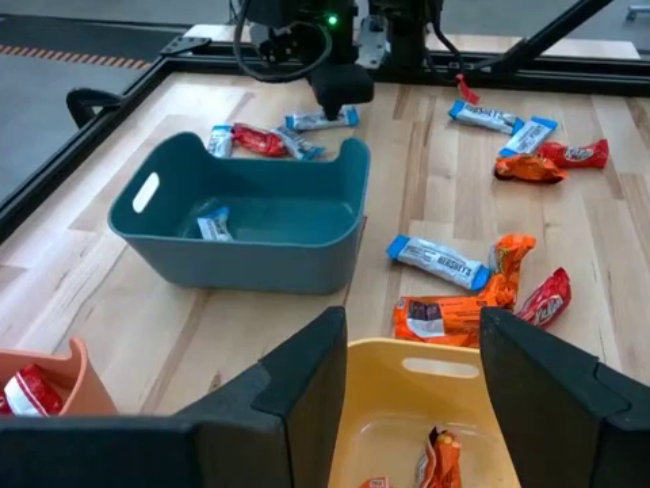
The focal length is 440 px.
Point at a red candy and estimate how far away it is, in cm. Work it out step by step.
Position in the image: (543, 307)
Endpoints: (536, 289), (559, 312)
Apparent size = √((559 − 536)² + (312 − 289)²) = 33 px
Actual size ≈ 2.5 cm
Distance = focal length × actual size ÷ apparent size = 440 × 2.5 ÷ 33 = 33.3 cm
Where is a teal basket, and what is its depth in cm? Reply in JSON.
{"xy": [294, 201], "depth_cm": 45.4}
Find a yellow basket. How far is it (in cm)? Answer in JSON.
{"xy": [417, 391], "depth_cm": 28.7}
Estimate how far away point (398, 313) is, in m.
0.352
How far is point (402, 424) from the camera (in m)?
0.303
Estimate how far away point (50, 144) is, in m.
2.039
